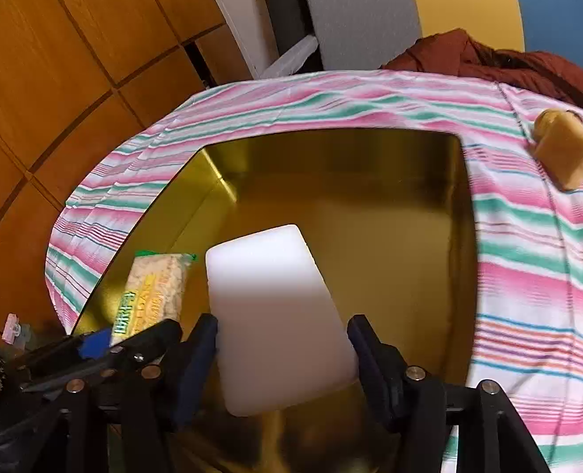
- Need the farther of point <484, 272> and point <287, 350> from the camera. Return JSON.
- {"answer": "point <484, 272>"}
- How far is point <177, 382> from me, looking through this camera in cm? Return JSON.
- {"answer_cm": 6.8}
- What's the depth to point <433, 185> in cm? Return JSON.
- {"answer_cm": 21.0}
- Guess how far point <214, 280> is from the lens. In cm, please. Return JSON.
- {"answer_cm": 13.3}
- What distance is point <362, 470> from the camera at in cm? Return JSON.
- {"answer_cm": 10.6}
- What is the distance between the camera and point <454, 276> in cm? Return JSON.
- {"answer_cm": 16.0}
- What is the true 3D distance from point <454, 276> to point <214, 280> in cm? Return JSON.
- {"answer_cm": 15.3}
